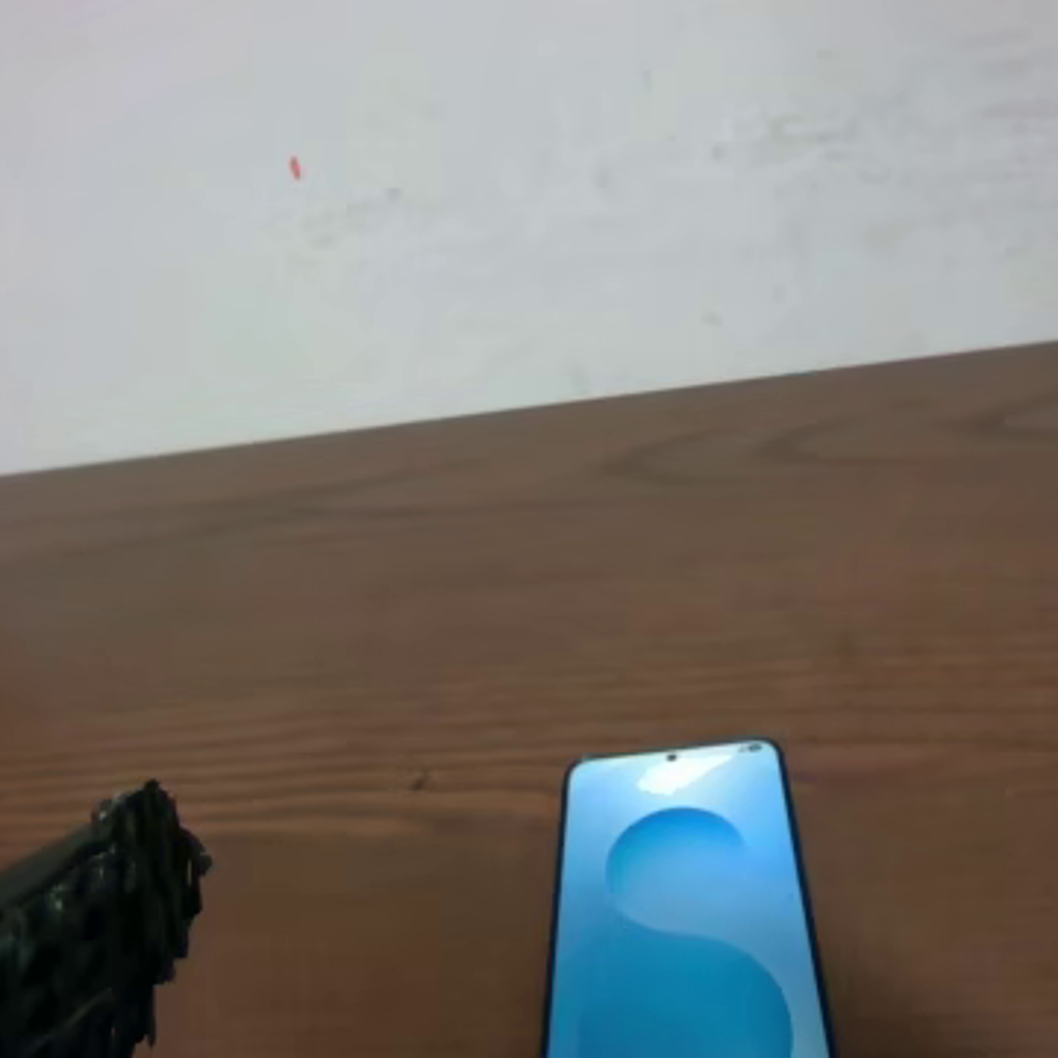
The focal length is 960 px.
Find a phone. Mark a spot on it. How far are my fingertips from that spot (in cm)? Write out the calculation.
Where the fingertips would meet: at (627, 867), depth ≈ 9.5 cm
Phone: at (683, 941), depth ≈ 26.6 cm
Forward = object depth - fingertip depth = 26.6 - 9.5 = 17.1 cm
Right of the fingertips ≈ 1.4 cm
Down from the fingertips ≈ 8.1 cm
Straight-line distance = √(forward² + right² + down²) = √(17.1² + 1.4² + 8.1²) = 19.0 cm
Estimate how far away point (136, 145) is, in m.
0.54
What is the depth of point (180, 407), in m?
0.62
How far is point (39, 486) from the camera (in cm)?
62.3
